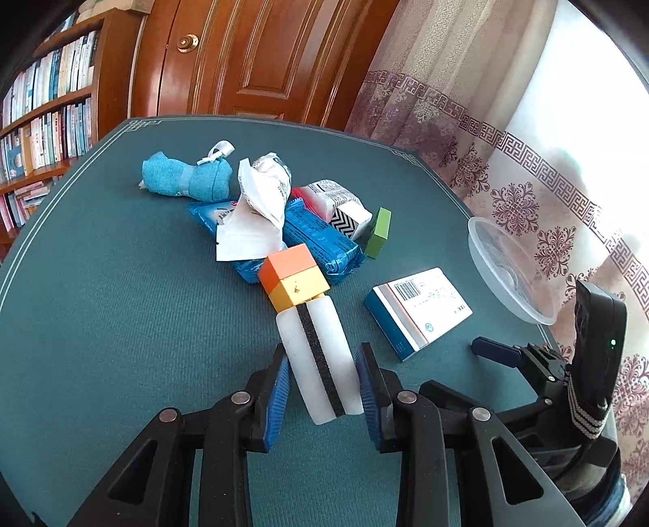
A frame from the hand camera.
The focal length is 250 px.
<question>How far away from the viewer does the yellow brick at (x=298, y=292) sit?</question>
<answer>approx. 6.3 inches</answer>
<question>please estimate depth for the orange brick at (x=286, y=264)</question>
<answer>approx. 6.5 inches</answer>
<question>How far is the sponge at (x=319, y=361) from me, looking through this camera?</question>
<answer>approx. 4.3 inches</answer>
